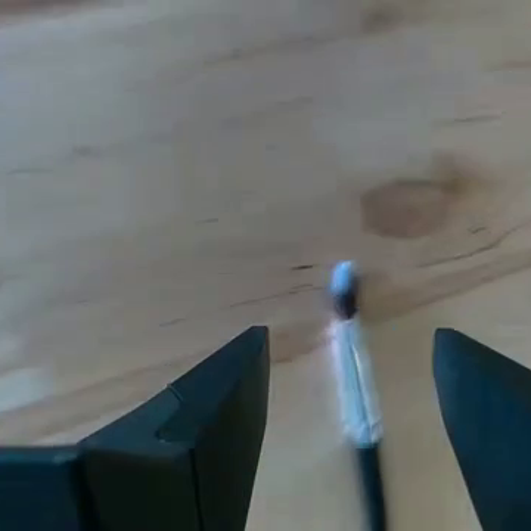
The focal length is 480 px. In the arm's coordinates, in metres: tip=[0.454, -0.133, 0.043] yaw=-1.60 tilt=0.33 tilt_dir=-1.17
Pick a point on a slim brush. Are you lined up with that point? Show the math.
Slim brush: at (351, 368)
Spot straight below the gripper: (326, 319)
Offset right in the image ≈ 0.008 m
Offset up in the image ≈ -0.016 m
Image right, in the arm's axes = (cos(yaw), sin(yaw)) = (cos(-1.60), sin(-1.60)) = (-0.029, -1.000)
Image up, in the arm's axes = (-sin(yaw), cos(yaw)) = (1.000, -0.029)
Move = offset right · image right + offset up · image up = 0.008 · (-0.029, -1.000) + (-0.016) · (1.000, -0.029) = (-0.016, -0.008) m
Target = tip + move = (0.454, -0.133) + (-0.016, -0.008) = (0.438, -0.141) m
Distance to move = √((-0.016)² + (-0.008)²) = 0.018 m
Lined up (within 0.02 m)? 0.018 < 0.02, so yes
